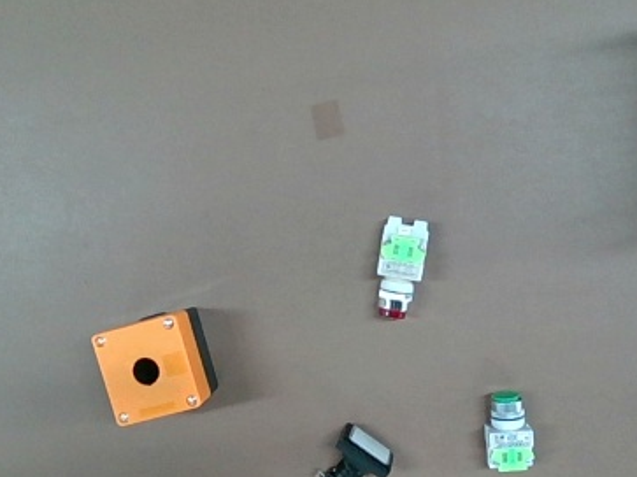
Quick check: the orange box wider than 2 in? Yes.
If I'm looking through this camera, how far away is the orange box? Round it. 21 in or so.
